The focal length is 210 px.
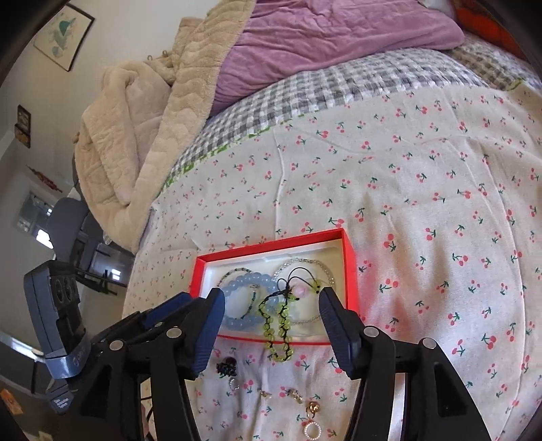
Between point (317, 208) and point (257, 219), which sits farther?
point (257, 219)

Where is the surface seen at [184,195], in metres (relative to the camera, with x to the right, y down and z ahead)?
(-0.197, -0.096, 0.433)

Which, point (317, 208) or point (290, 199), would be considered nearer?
point (317, 208)

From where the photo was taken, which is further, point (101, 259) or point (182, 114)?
point (101, 259)

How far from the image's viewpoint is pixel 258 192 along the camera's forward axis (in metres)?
0.31

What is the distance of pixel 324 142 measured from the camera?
27.5 centimetres

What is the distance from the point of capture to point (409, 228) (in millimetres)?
172

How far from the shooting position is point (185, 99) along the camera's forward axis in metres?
0.48

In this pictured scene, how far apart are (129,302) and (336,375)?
0.52 metres

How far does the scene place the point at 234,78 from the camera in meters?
0.43

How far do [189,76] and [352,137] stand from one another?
52.5 centimetres

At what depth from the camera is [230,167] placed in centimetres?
35.9

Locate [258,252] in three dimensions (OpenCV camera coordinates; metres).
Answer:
(-0.013, 0.014, 0.213)

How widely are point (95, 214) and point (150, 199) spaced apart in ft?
1.58

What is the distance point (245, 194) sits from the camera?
324 mm

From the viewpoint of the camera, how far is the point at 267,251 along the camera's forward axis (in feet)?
0.69

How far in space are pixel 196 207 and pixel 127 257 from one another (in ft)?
8.52

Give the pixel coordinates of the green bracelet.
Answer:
(277, 326)
